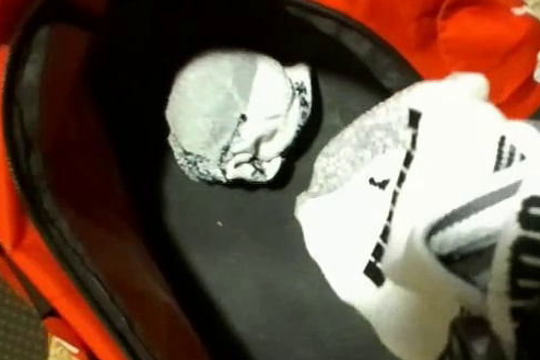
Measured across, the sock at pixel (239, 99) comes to 92 millimeters.
